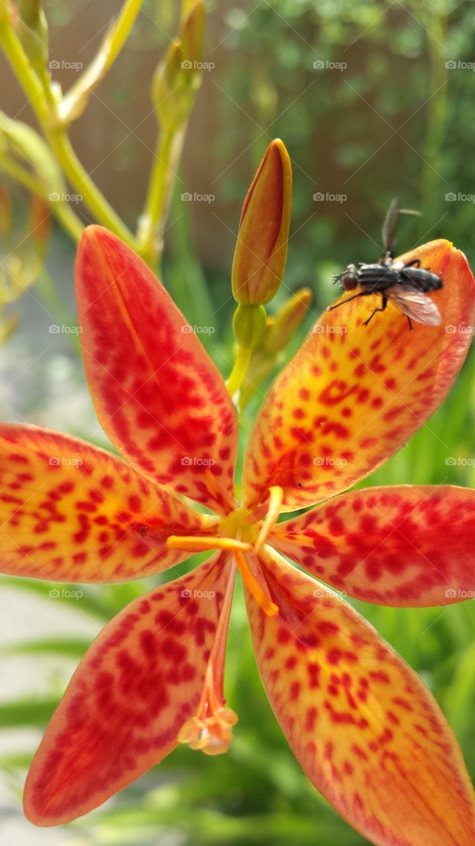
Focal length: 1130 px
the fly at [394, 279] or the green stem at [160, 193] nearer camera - the fly
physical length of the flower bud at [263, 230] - 0.5 in
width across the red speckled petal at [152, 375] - 0.4 in
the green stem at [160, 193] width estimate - 0.1 in
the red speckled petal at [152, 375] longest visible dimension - 1.0 in
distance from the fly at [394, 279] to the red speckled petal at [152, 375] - 0.8 in
